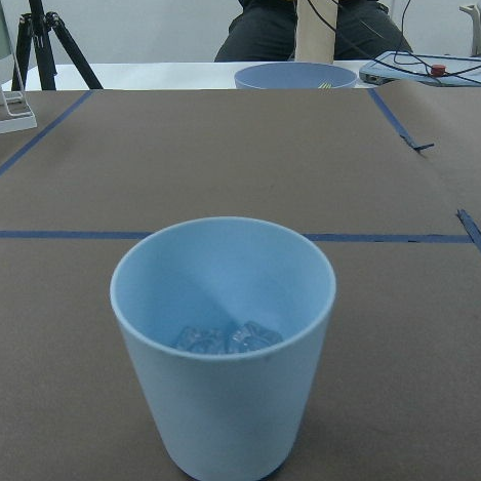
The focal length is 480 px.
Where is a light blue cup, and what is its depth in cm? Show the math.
Location: (226, 411)
Endpoints: (117, 319), (313, 372)
Size in pixels = √((313 - 117)² + (372 - 319)²) = 203 px
Physical size ≈ 6.7 cm
Distance from the camera = focal length × physical size / size in pixels = 480 × 6.7 / 203 = 15.8 cm
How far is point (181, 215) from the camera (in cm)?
37.8
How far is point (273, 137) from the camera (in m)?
0.518
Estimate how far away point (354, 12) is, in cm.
147.2
